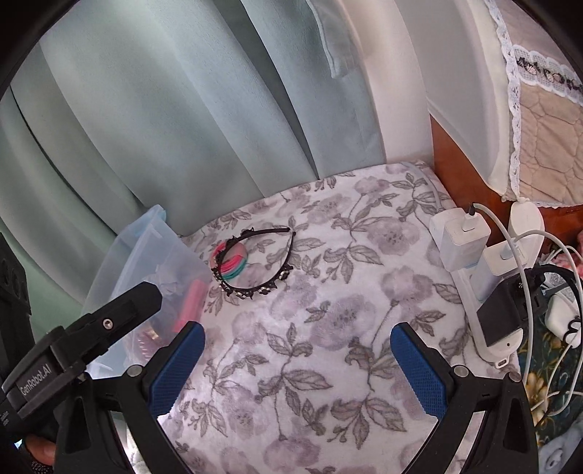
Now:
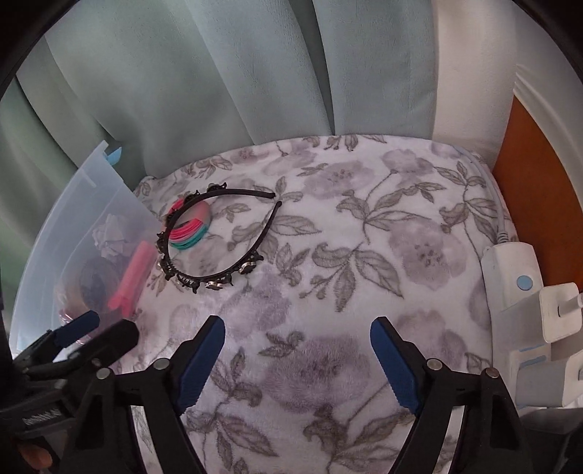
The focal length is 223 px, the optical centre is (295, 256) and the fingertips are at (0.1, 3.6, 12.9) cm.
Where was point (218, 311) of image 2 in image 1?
[270, 307]
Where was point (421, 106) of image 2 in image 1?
[372, 143]
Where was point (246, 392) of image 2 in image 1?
[301, 349]
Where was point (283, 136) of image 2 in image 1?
[284, 188]
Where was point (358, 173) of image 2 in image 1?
[340, 202]
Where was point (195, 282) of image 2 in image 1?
[250, 292]
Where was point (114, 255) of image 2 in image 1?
[170, 294]
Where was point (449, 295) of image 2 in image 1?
[412, 255]
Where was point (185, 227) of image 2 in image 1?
[230, 262]
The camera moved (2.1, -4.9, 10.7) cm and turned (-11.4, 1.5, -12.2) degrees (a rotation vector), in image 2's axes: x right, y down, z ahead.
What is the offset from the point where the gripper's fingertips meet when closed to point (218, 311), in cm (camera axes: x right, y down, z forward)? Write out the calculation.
In image 1: (270, 307)
Lens distortion: small
Without the rotation = (270, 307) rotated by (11.4, -1.5, 12.2) degrees = (259, 255)
Disparity in y = 255 - 311 = -56 px
Pixels from centre = 255 - 256 = -1 px
Depth = (focal length · move down - pixels from centre · move ahead) / disparity = (223 · (-4.9) - (-1) · 10.7) / (-56) = (-1092.7 - (-10.7)) / (-56) = -1082 / (-56) = 19.3 cm
Right of the camera ≈ -7.1 cm
Down from the camera ≈ 5.1 cm
Offset = (right, down, depth) - fingertips = (-7.1, 5.1, 19.3) - (0.1, 3.6, 12.9) = (-7.2, 1.5, 6.4) cm
Between the fingers? no
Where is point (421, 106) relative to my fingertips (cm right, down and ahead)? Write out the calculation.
In image 1: (372, 143)
Lens distortion: too large to triangulate
Estimated depth ≈ 18.4 cm
Right of the camera ≈ 14.7 cm
Down from the camera ≈ -17.4 cm
Offset = (right, down, depth) - fingertips = (14.7, -17.4, 18.4) - (0.1, 3.6, 12.9) = (14.6, -21.0, 5.5) cm
Between the fingers? no
